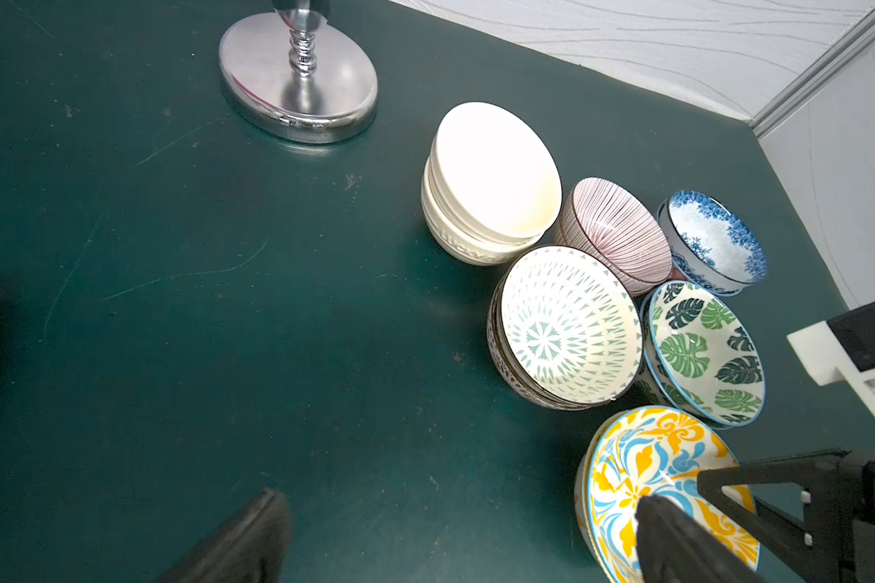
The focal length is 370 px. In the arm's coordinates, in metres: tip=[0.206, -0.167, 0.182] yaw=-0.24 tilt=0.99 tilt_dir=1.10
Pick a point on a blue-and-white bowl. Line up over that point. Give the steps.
Blue-and-white bowl: at (716, 250)
Going straight down, the gripper lands at: (377, 514)
Gap right in the picture ≈ 0.339 m
Gap up in the picture ≈ 0.240 m
Picture right, in the arm's axes = (cos(yaw), sin(yaw)) = (cos(-0.24), sin(-0.24)) = (0.971, -0.238)
Picture up, in the arm's axes = (-sin(yaw), cos(yaw)) = (0.238, 0.971)
Move = gap right * picture right + gap up * picture up = 0.339 * (0.971, -0.238) + 0.240 * (0.238, 0.971) = (0.386, 0.152) m
Target = tip + move = (0.206, -0.167) + (0.386, 0.152) = (0.592, -0.015) m
Length of the move = sqrt(0.386^2 + 0.152^2) = 0.415 m
Lined up before the move (within 0.02 m)? 0.415 >= 0.02, so no
